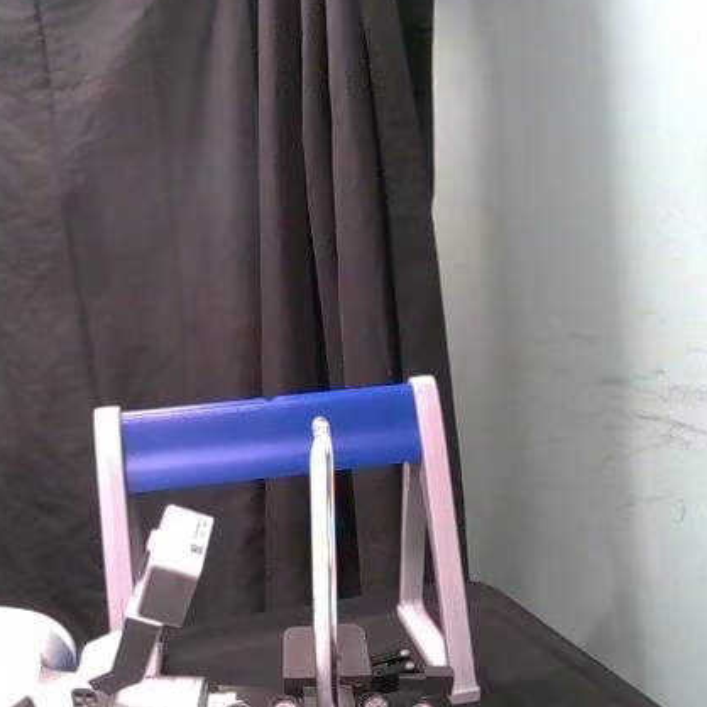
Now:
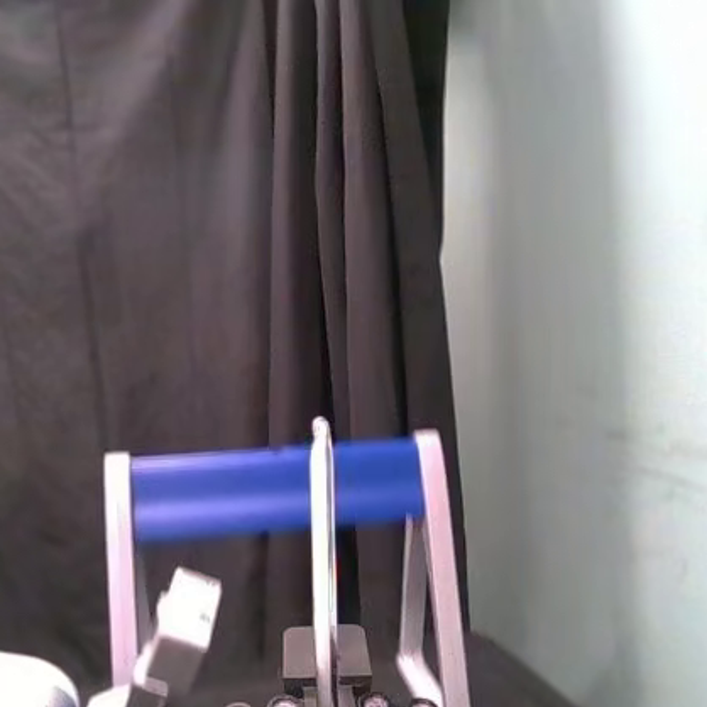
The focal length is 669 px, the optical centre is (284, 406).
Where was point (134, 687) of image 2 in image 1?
[127, 621]
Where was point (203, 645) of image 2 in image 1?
[195, 575]
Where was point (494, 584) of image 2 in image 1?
[493, 539]
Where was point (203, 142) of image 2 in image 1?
[186, 97]
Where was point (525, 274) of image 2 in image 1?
[518, 224]
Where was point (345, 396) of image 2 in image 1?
[339, 353]
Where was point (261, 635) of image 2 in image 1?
[261, 593]
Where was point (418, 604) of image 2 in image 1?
[417, 553]
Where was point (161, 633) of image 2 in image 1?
[152, 564]
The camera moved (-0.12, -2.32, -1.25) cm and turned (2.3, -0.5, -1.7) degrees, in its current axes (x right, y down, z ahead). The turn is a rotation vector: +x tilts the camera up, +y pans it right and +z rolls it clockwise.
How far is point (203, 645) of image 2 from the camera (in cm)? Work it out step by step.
Match in image 1: (195, 575)
Lens distortion: small
Without the rotation = (195, 575) rotated by (-2.3, 0.5, 1.7) degrees = (195, 601)
Shift in y = 601 - 645 = -44 px
Pixels from centre = 601 - 406 = 195 px
Depth = (focal length × move down - pixels from centre × move ahead) / shift = (669 × (-2.32) - 195 × (-1.25)) / (-44) = (-1552.08 - (-243.75)) / (-44) = -1308.33 / (-44) = 29.7 cm
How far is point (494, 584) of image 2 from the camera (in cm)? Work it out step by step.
Match in image 1: (493, 539)
Lens distortion: small
Without the rotation = (493, 539) rotated by (-2.3, 0.5, 1.7) degrees = (497, 574)
Shift in y = 574 - 584 = -10 px
Pixels from centre = 574 - 406 = 168 px
Depth = (focal length × move down - pixels from centre × move ahead) / shift = (669 × (-2.32) - 168 × (-1.25)) / (-10) = (-1552.08 - (-210)) / (-10) = -1342.08 / (-10) = 134.2 cm
